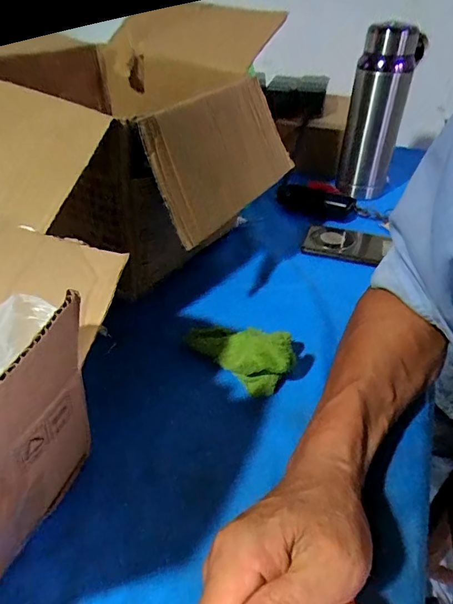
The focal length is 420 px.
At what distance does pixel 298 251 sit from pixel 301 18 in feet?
1.403

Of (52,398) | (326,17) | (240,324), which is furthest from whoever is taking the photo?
(326,17)

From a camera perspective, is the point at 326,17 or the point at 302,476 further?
the point at 326,17

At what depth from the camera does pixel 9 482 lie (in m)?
0.222

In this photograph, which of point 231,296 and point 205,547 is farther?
point 231,296

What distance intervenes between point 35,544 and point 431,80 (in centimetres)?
100.0

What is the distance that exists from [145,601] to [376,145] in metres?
0.636

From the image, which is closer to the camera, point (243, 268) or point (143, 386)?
point (143, 386)

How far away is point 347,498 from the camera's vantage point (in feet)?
0.743

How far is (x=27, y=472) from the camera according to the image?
0.772ft

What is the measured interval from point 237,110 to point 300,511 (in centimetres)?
36.6

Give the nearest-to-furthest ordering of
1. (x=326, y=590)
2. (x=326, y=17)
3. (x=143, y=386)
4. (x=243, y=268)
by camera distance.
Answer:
(x=326, y=590), (x=143, y=386), (x=243, y=268), (x=326, y=17)

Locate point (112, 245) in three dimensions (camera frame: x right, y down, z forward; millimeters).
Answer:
(-106, -53, 398)

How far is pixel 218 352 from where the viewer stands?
393mm

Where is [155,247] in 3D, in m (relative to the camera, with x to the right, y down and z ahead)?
(-0.072, -0.055, 0.431)

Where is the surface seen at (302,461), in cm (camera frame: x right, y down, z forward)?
(4.6, 9.7, 26.0)

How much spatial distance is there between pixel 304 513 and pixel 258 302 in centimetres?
28.4

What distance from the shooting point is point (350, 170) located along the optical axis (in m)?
0.678

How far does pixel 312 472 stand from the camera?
245mm

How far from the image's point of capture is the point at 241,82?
44.1 centimetres

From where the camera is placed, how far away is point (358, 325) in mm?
356

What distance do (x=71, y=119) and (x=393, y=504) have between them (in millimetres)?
367

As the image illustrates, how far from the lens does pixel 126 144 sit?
32.5 centimetres
